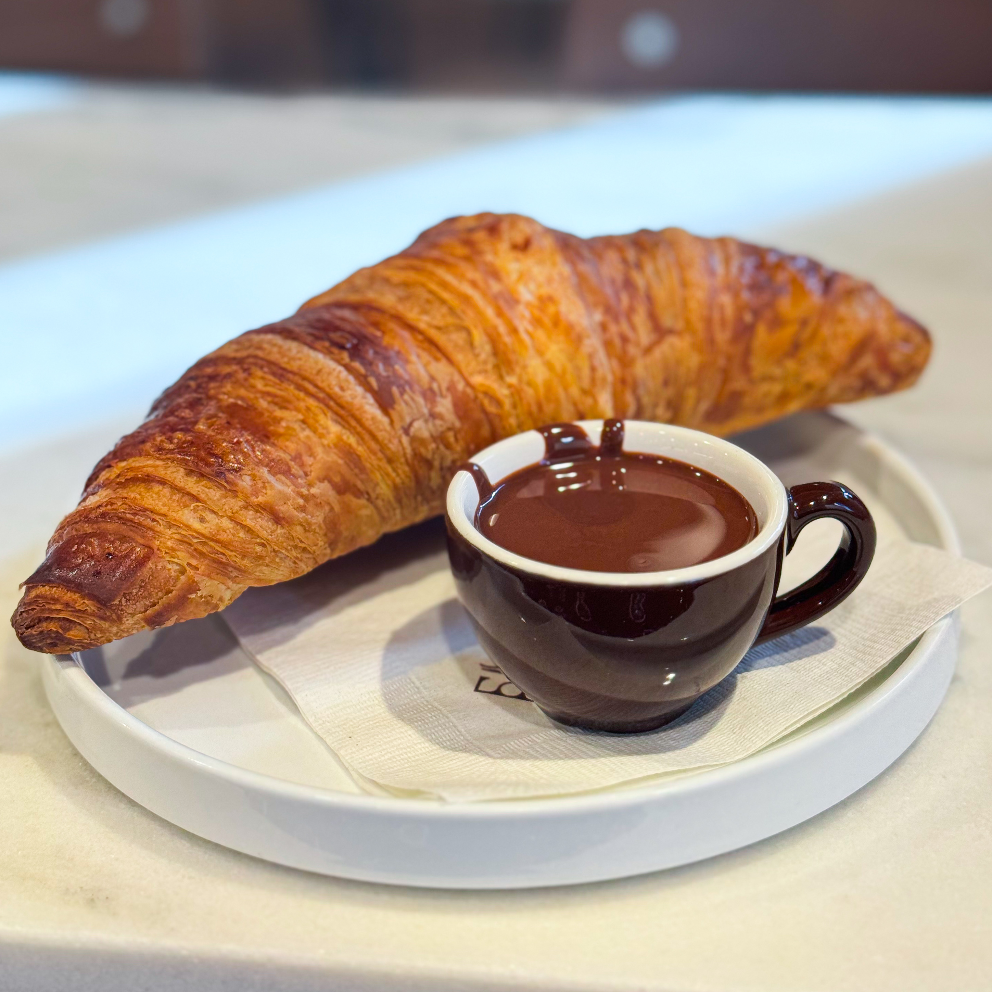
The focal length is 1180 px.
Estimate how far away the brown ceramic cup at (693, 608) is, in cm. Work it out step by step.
Endpoints: (448, 552), (874, 552)
Real span ≈ 8.6 cm
Span in pixels = 874 - 448 = 426 px
Distance = focal length · real span / span in pixels = 1180 · 8.6 / 426 = 23.8 cm
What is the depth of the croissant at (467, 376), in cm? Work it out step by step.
Endpoints: (11, 618), (922, 329)
Real span ≈ 25.6 cm
Span in pixels = √((922 - 11)² + (618 - 329)²) = 956 px
Distance = focal length · real span / span in pixels = 1180 · 25.6 / 956 = 31.6 cm
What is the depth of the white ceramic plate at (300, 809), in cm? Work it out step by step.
Endpoints: (131, 799), (955, 528)
Real span ≈ 16.4 cm
Span in pixels = √((955 - 131)² + (799 - 528)²) = 867 px
Distance = focal length · real span / span in pixels = 1180 · 16.4 / 867 = 22.3 cm
